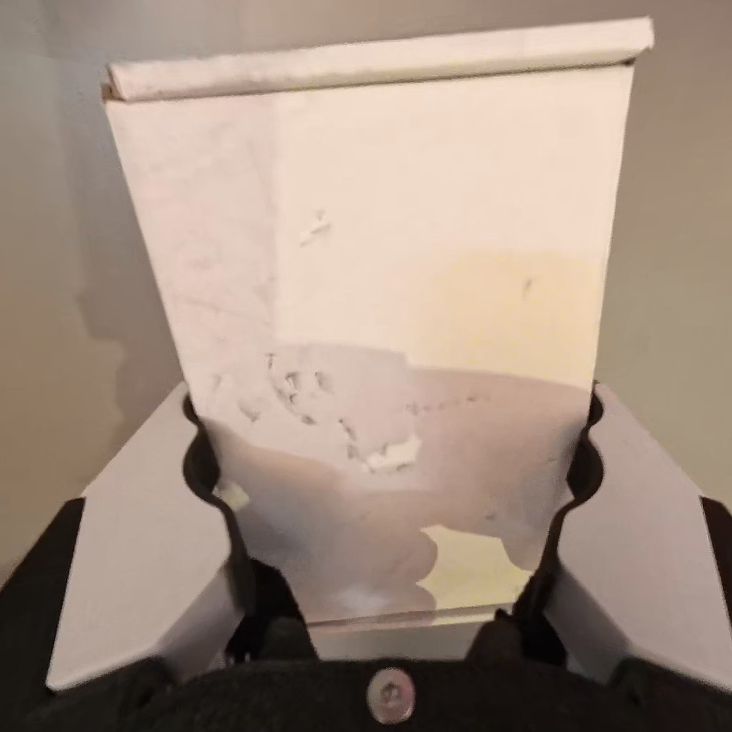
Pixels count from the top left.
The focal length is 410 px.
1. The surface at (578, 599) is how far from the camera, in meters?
0.059 meters from the camera.
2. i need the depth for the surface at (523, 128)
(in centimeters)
Roughly 8.5 centimeters.
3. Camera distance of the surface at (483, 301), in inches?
The depth is 3.8 inches.
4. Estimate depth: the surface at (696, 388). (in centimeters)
Looks like 16.8 centimeters.
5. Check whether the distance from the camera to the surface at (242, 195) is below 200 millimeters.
Yes
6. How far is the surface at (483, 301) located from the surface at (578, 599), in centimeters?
Somewhere around 6.4 centimeters.
